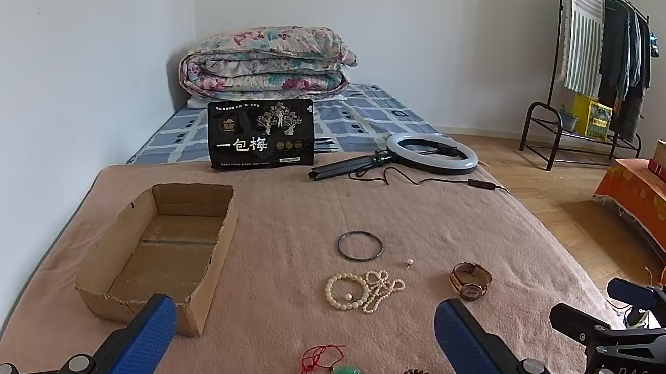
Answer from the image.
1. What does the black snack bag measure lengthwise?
23.4 cm.
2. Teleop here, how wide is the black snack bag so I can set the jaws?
14.8 cm.
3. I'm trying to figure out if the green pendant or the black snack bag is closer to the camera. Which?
The green pendant.
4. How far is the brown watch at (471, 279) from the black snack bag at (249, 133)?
52.5 cm.
